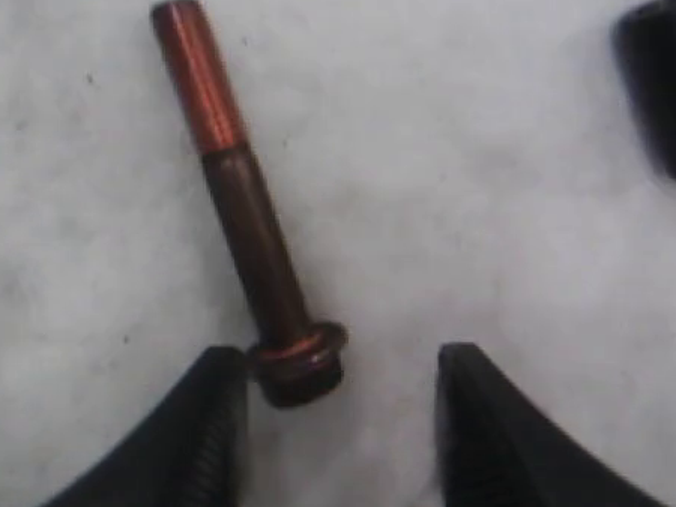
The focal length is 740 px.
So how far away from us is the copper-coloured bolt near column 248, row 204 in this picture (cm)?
About 12.5 cm
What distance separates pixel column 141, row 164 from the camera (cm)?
About 13.0 cm
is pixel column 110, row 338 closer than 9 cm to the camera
No
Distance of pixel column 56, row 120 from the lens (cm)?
About 12.6 cm
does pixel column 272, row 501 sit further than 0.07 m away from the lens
Yes
